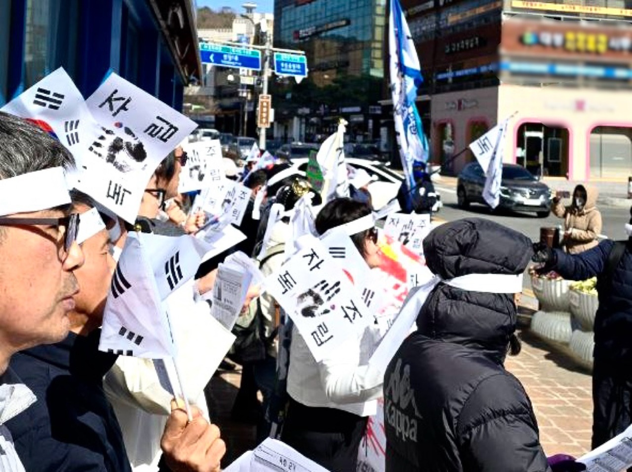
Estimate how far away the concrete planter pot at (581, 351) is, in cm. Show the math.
Opposite edges: (586, 331), (583, 367)
Real span ≈ 36.8 cm
Span in pixels = sqrt((586 - 583)^2 + (367 - 331)^2) = 36 px
Focal length ≈ 750 px
Distance from the camera = focal length * real span / span in pixels = 750 * 36.8 / 36 = 766.7 cm
